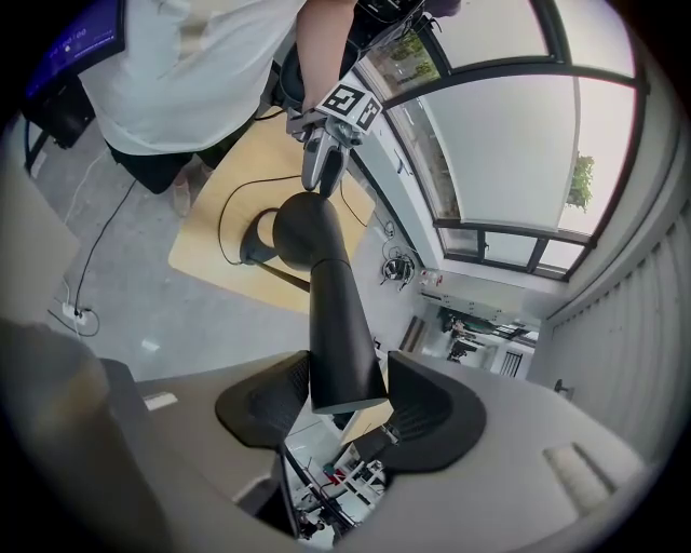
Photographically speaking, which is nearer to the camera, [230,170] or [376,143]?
[230,170]

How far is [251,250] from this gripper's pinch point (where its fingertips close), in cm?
45.8

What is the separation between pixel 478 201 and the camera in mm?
1500

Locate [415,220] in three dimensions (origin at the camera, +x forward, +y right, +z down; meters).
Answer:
(1.942, 0.847, -0.673)

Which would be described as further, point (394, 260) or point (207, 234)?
point (394, 260)

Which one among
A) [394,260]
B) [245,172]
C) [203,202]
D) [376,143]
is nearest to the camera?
[203,202]

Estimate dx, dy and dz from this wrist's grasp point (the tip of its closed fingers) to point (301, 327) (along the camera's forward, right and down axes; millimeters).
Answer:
(1387, -449, 473)

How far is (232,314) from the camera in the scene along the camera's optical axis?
3.444 feet

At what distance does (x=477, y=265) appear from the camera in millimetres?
2318

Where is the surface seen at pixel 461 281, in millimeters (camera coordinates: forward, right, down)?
(2365, 1855, 131)

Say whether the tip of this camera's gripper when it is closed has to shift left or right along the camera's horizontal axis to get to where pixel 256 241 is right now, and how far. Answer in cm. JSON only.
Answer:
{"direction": "left", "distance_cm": 27.4}

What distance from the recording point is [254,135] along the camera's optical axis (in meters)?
0.37

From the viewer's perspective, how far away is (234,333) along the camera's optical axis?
107.8 centimetres

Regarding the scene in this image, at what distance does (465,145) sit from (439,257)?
6.170ft

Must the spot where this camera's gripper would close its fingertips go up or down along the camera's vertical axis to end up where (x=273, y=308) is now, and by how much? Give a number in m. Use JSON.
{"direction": "down", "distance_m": 0.240}

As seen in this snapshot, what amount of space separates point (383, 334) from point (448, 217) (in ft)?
6.71

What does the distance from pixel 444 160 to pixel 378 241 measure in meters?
1.20

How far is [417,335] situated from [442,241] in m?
2.06

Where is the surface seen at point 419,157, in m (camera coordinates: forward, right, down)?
(1.502, 0.786, -1.298)

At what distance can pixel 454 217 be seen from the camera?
1983mm

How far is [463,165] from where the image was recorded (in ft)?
4.13

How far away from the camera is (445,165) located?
1415 millimetres

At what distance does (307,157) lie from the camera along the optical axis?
232 mm

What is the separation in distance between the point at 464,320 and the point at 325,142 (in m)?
4.31

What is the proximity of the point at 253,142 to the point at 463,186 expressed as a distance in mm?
2001

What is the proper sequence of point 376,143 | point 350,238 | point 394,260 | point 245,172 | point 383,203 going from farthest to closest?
1. point 394,260
2. point 383,203
3. point 376,143
4. point 350,238
5. point 245,172

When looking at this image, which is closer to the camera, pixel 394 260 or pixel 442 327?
pixel 394 260
